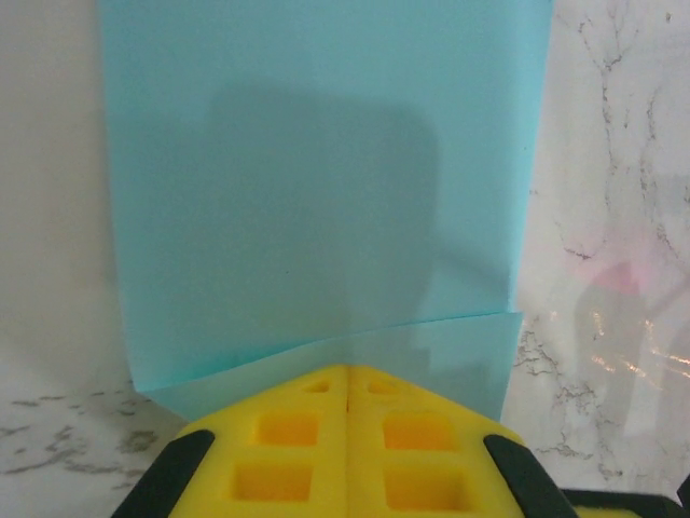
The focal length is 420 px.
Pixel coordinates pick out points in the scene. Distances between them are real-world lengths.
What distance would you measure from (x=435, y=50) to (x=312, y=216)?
1.87 inches

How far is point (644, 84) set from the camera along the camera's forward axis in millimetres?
150

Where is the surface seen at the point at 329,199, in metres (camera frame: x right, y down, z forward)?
(-0.003, -0.012, 0.085)

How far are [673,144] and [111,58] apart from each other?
0.202m

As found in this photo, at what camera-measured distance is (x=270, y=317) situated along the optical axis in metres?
0.082

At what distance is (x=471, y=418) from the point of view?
0.067m

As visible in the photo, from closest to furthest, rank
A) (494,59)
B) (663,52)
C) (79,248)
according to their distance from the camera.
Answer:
(79,248)
(494,59)
(663,52)

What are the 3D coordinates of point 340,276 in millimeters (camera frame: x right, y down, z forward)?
(-1, 4, 89)

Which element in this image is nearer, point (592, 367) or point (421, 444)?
point (421, 444)

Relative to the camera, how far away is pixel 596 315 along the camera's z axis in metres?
0.157

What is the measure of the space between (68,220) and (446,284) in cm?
8.2

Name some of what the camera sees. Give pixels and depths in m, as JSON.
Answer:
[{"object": "paper", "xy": [323, 194], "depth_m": 0.084}]

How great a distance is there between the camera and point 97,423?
0.067 metres

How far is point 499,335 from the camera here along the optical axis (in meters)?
0.123

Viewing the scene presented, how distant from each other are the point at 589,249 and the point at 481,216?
0.199 feet

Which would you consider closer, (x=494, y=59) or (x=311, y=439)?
(x=311, y=439)

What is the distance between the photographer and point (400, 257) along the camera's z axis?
98 mm

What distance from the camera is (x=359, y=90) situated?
8.4 centimetres
